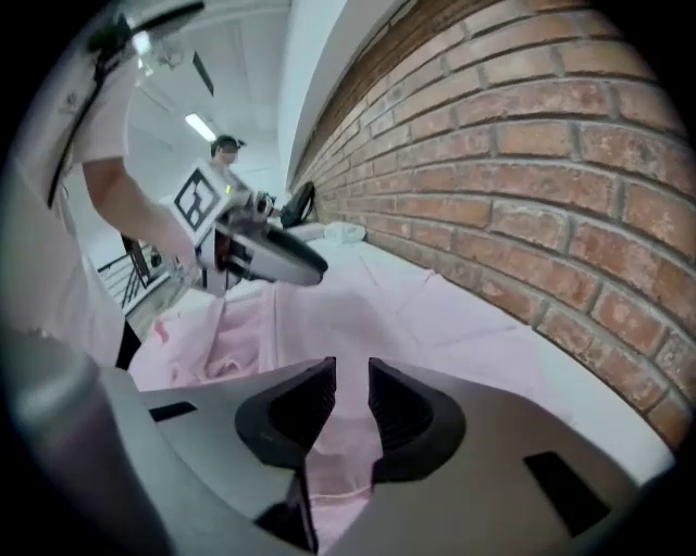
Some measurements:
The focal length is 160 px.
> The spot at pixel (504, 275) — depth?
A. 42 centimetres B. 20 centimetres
B
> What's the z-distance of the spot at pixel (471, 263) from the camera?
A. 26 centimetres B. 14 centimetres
A
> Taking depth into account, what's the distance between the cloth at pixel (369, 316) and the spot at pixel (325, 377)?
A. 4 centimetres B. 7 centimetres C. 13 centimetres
C
